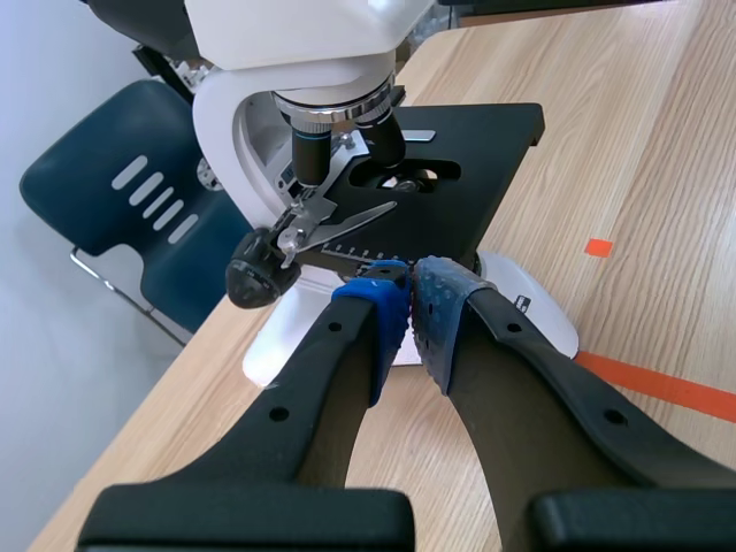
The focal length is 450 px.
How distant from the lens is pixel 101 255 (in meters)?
1.101

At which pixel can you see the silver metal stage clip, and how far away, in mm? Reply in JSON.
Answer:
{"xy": [346, 222], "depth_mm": 269}

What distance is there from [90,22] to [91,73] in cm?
15.1

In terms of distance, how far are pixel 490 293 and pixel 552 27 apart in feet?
2.328

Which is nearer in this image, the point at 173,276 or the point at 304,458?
the point at 304,458

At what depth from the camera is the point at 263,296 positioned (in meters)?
0.349

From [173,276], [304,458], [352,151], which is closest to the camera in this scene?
[304,458]

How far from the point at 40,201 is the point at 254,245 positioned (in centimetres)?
89.0

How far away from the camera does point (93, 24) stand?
1.298 m

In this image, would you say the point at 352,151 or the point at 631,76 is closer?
the point at 352,151

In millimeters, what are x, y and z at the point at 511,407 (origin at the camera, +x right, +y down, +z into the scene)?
(27, 24, 87)

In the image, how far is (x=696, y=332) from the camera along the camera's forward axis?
0.330 metres

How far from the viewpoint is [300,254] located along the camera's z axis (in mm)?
275

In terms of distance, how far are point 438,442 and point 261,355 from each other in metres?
0.176

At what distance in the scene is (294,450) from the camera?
6.3 centimetres

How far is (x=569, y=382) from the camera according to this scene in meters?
0.075

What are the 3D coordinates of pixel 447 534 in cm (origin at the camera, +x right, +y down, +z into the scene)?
(5.3, 17.4, 31.1)

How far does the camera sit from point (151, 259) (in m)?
1.218
